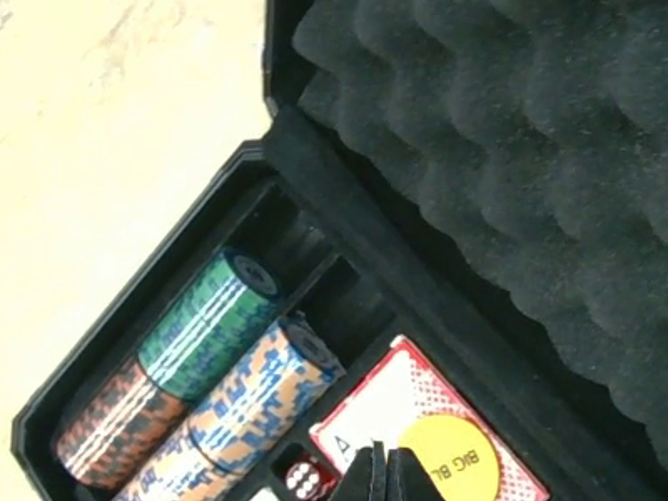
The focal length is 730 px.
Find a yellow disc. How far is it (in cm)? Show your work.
Position in the image: (446, 441)
Opposite edges: (422, 417), (494, 500)
Size in pixels = sqrt((494 - 422)^2 + (500 - 417)^2) = 110 px
Actual size ≈ 4.5 cm
Distance from the camera = focal length * actual size / size in pixels = 730 * 4.5 / 110 = 29.9 cm
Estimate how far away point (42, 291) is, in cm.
43.9
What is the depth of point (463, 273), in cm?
28.1
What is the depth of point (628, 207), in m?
0.217
